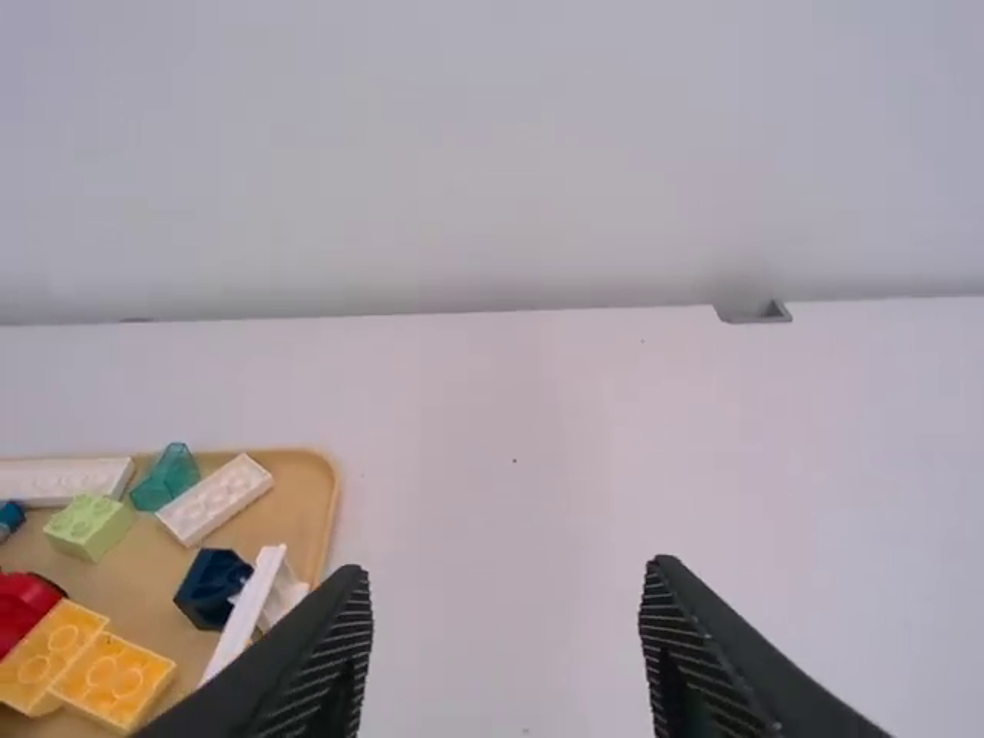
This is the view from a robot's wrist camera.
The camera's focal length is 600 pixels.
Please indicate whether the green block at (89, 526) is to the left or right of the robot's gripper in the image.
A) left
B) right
A
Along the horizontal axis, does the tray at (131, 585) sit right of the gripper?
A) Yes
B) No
B
